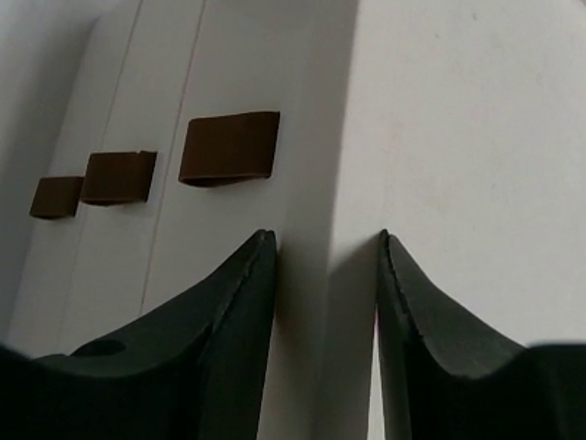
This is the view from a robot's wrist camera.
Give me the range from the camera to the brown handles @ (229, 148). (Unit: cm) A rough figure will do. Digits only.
16
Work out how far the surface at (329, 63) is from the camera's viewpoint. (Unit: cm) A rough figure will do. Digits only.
14
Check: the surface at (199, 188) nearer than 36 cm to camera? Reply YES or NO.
YES
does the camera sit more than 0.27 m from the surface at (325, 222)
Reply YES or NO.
NO
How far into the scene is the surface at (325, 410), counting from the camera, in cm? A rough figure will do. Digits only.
12
